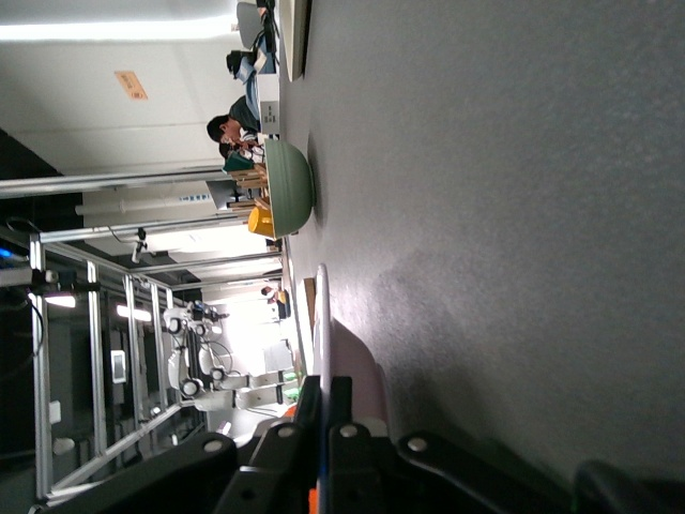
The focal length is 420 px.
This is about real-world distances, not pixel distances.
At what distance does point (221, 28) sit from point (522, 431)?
12.200ft

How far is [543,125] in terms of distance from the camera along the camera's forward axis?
8.9 cm

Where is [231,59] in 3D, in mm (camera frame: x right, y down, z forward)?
(-389, -675, 1395)

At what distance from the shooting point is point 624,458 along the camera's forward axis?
0.253 ft

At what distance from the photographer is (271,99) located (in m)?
1.169

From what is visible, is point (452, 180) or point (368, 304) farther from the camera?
point (368, 304)

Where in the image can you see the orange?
(315, 500)

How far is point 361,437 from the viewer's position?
0.116 metres

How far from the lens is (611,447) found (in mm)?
80

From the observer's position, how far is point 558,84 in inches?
3.27

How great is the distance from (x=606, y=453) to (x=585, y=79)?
0.072 meters

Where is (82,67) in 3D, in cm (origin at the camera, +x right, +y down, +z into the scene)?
(-209.9, -151.7, 326.4)

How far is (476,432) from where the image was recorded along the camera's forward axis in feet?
0.455

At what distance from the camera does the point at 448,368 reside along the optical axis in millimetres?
157

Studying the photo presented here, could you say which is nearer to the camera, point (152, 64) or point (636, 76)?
point (636, 76)

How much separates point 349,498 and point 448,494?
24 mm

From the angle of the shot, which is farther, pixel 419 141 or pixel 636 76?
pixel 419 141

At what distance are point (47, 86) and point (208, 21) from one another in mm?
1499
